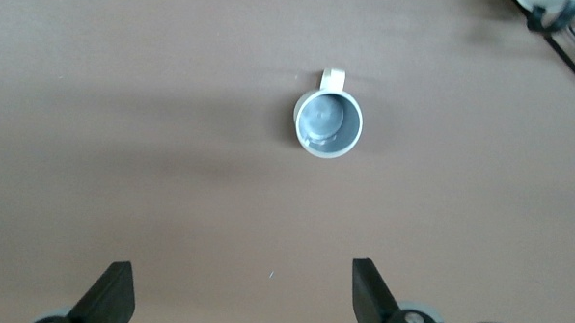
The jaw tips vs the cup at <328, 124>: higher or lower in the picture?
Lower

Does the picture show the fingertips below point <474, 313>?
No

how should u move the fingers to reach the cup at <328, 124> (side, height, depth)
Right by 10.1 centimetres / up by 2.2 centimetres / forward by 38.5 centimetres

